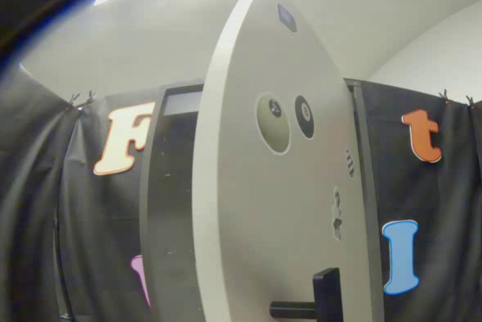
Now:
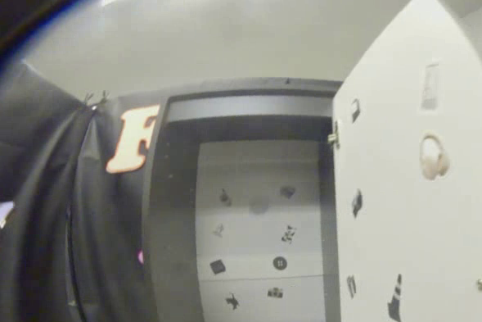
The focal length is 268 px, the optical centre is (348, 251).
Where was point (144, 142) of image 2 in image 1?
[134, 142]
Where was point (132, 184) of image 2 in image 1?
[122, 187]
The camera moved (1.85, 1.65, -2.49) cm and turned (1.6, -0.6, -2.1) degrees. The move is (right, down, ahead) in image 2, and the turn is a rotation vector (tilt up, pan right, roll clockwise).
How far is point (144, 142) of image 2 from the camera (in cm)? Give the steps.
In image 1: (134, 142)
Lens distortion: too large to triangulate
Estimated depth ~ 52.3 cm
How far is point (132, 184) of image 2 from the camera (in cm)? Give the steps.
In image 1: (122, 187)
Lens distortion: too large to triangulate
Estimated depth ~ 52.1 cm
